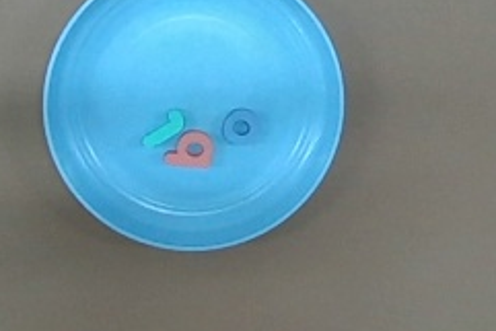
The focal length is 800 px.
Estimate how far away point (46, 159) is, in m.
0.55
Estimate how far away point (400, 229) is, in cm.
57.2
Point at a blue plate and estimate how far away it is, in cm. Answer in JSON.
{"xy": [192, 89], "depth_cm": 54.0}
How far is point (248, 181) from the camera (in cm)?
55.1
